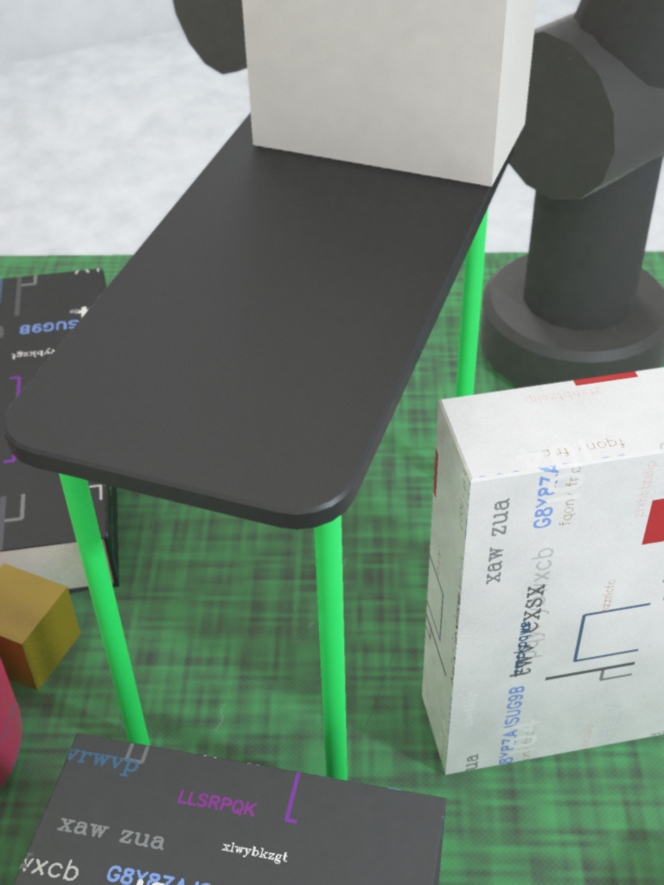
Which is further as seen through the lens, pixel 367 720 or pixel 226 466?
pixel 367 720

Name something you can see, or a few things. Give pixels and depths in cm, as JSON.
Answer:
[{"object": "box", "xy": [546, 570], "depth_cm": 38.8}]

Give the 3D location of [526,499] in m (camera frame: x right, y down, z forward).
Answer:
(0.061, 0.018, 0.361)

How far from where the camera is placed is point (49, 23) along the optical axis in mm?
2751

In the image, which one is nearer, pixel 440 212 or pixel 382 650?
pixel 440 212

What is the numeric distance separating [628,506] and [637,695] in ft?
0.375

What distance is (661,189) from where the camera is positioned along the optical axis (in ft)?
7.536

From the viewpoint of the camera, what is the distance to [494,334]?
0.633m

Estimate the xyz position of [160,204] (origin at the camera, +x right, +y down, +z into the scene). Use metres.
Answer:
(-0.341, -0.473, 2.297)

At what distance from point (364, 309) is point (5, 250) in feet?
6.394

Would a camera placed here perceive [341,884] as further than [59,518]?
No

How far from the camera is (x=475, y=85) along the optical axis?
402 mm

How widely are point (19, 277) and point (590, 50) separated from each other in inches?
13.45

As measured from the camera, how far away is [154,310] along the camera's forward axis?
37.7 cm

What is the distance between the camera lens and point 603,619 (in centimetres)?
41.3

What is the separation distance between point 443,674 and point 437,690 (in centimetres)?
2.0

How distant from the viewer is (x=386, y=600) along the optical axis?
53.3 centimetres

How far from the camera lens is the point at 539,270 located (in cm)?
61.0
